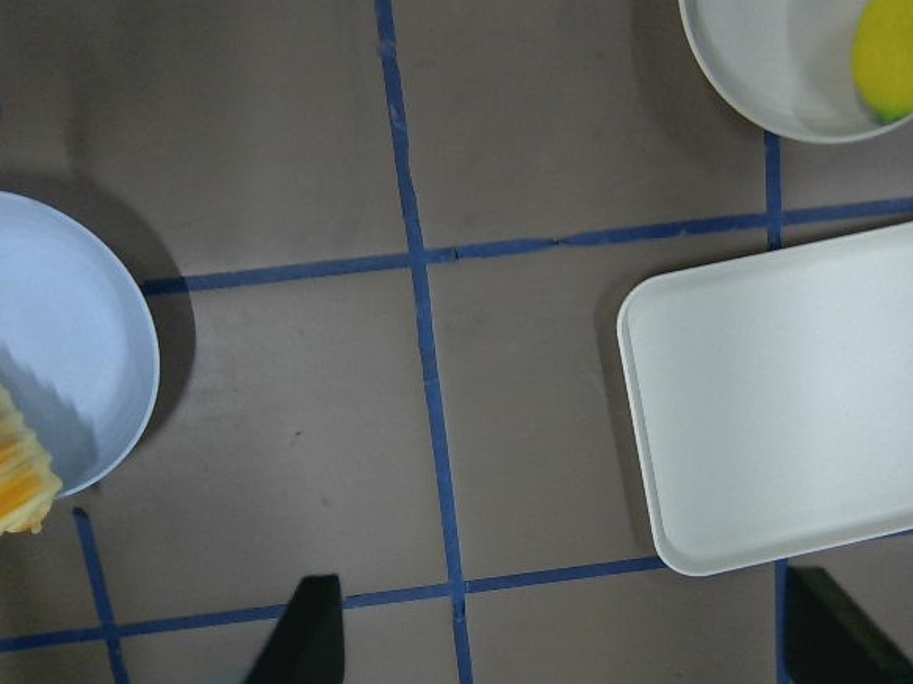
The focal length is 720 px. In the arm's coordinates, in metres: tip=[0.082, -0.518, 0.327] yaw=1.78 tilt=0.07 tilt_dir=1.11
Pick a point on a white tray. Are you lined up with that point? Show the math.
White tray: pixel (816, 385)
Where the gripper would land: (497, 344)
Gap right in the picture: about 0.223 m
Gap up in the picture: about -0.035 m
Picture right, in the arm's axes = (cos(yaw), sin(yaw)) = (cos(1.78), sin(1.78)) = (-0.208, 0.978)
Picture up, in the arm's axes = (-sin(yaw), cos(yaw)) = (-0.978, -0.208)
Move = gap right * picture right + gap up * picture up = 0.223 * (-0.208, 0.978) + (-0.035) * (-0.978, -0.208) = (-0.012, 0.225) m
Goal = tip + move = (0.082, -0.518) + (-0.012, 0.225) = (0.070, -0.293) m
Length of the move = sqrt((-0.012)^2 + 0.225^2) = 0.225 m
Lined up (within 0.02 m)? 0.225 >= 0.02, so no
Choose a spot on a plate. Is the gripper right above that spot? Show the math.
Plate: pixel (79, 335)
Where the gripper would land: (497, 344)
Gap right in the picture: about -0.271 m
Gap up in the picture: about 0.014 m
Picture right, in the arm's axes = (cos(yaw), sin(yaw)) = (cos(1.78), sin(1.78)) = (-0.208, 0.978)
Picture up, in the arm's axes = (-sin(yaw), cos(yaw)) = (-0.978, -0.208)
Move = gap right * picture right + gap up * picture up = -0.271 * (-0.208, 0.978) + 0.014 * (-0.978, -0.208) = (0.043, -0.268) m
Goal = tip + move = (0.082, -0.518) + (0.043, -0.268) = (0.125, -0.786) m
Length of the move = sqrt(0.043^2 + (-0.268)^2) = 0.271 m
Lined up (within 0.02 m)? 0.271 >= 0.02, so no
